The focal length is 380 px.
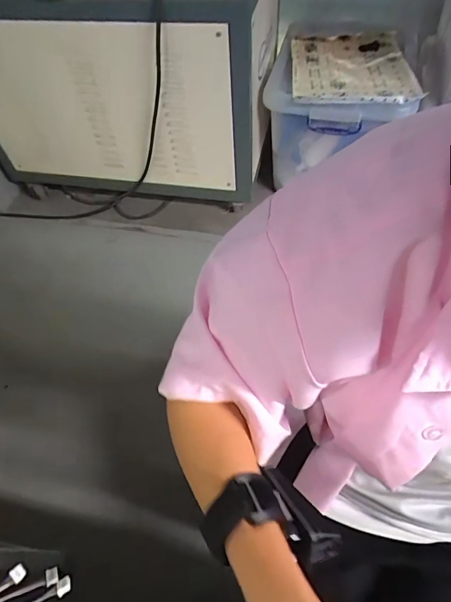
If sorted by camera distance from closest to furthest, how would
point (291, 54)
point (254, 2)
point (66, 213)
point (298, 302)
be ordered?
point (298, 302) → point (254, 2) → point (291, 54) → point (66, 213)

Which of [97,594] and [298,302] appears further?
[97,594]

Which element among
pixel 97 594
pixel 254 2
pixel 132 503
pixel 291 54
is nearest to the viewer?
pixel 97 594

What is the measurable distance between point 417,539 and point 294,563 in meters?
0.247

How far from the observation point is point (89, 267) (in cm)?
149.6

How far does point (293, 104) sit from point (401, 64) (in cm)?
41.7

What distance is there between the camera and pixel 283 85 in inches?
52.53

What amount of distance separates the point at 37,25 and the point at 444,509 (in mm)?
1450

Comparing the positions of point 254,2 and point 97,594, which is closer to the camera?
point 97,594

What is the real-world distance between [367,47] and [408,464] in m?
1.672

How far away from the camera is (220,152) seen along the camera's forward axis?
143.9 cm

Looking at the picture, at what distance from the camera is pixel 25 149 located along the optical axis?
1.468 metres

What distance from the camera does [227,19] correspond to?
3.289 feet

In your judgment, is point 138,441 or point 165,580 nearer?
point 165,580

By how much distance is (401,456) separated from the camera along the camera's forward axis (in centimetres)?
25.3

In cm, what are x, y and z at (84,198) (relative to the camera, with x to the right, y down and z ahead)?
(-63.3, -46.2, 170.2)

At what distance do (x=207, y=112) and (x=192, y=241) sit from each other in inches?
18.19

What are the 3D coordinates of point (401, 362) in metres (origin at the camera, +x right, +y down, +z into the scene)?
(0.104, 0.036, 0.224)

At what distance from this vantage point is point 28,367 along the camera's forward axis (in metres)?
1.215

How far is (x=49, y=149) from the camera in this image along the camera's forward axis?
57.58 inches

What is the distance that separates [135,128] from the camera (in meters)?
1.416

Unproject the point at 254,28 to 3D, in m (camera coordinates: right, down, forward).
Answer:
(0.088, -0.815, 1.133)

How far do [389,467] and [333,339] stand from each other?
13.2 centimetres
